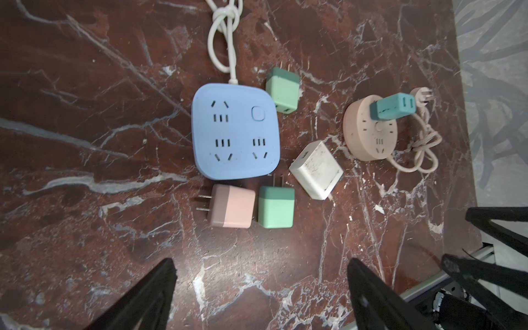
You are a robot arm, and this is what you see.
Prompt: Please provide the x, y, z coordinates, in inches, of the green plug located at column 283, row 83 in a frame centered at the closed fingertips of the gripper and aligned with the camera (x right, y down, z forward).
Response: (1.1, -5.8, 5.7)

